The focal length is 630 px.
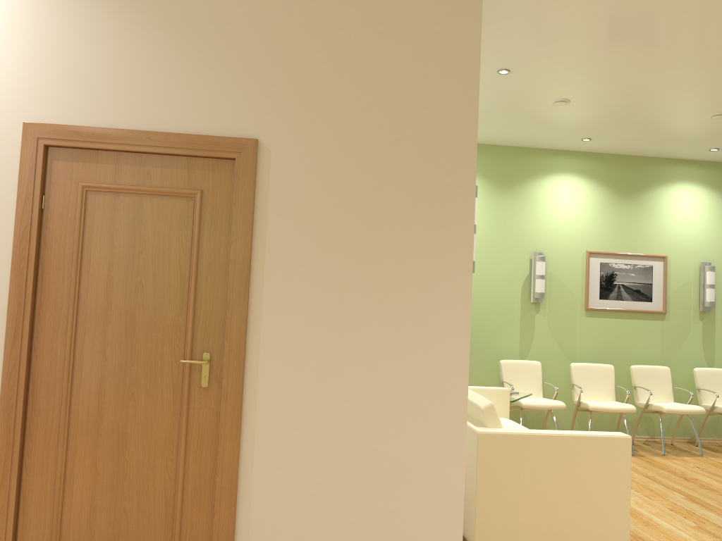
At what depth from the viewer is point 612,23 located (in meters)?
4.18

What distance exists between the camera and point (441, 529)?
9.41 ft

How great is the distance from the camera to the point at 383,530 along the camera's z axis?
284 centimetres

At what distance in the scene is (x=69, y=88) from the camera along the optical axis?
2812 mm

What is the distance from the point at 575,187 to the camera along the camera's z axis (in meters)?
7.35

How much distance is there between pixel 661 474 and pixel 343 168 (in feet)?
15.0

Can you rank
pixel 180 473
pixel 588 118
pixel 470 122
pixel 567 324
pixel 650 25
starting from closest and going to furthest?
1. pixel 180 473
2. pixel 470 122
3. pixel 650 25
4. pixel 588 118
5. pixel 567 324

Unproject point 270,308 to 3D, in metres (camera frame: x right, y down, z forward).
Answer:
(-0.41, 0.18, 2.85)

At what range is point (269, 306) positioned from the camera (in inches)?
112

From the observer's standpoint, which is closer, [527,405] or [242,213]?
[242,213]

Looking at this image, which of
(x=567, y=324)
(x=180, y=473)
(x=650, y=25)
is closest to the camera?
(x=180, y=473)

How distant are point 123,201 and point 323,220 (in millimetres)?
904

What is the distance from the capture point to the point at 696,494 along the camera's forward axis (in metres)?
5.05

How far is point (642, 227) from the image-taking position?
7.40 metres

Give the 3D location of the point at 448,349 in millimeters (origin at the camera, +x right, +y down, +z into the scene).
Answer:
(410, 367, 2922)

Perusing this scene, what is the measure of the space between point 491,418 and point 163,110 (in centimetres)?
233

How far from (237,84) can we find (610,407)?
525 cm

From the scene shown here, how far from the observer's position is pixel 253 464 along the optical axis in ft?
9.19

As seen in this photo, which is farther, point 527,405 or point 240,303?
point 527,405

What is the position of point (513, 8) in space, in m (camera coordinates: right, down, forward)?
(0.99, -1.69, 4.05)

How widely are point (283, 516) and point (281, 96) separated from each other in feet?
6.29

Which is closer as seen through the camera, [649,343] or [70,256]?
[70,256]

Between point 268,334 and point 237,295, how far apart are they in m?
0.23
